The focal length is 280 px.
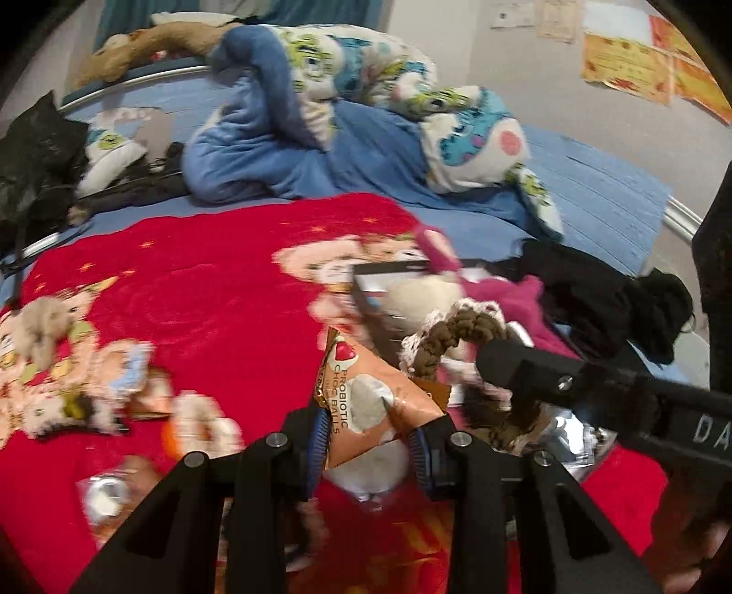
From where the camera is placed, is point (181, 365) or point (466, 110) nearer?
point (181, 365)

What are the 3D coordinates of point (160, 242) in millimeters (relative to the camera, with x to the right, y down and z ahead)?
(-371, -127, 391)

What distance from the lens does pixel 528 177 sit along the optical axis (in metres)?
0.770

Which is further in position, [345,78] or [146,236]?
[345,78]

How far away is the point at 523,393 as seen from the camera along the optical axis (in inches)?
3.21

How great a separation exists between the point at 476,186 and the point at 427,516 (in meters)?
0.841

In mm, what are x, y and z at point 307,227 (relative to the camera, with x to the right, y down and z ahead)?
(-109, -158, 490)

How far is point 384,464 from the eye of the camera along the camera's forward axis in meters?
0.178

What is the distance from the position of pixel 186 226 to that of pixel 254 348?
360mm

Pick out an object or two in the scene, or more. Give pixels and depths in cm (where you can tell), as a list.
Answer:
- blue scrunchie (133, 374): 15.0 cm
- orange snack packet (366, 397): 9.2 cm
- red blanket (219, 273): 34.7 cm
- beige fuzzy toy (41, 320)
- rumpled blue duvet (284, 151): 63.4 cm

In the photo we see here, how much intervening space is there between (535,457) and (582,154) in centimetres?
104.4

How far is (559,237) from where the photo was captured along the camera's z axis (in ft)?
2.391

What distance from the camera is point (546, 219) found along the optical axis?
69.8 centimetres

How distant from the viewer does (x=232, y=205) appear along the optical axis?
597mm

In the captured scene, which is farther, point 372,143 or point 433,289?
point 372,143

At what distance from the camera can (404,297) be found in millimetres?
244

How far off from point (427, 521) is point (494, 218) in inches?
33.54

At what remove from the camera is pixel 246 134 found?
1.810ft
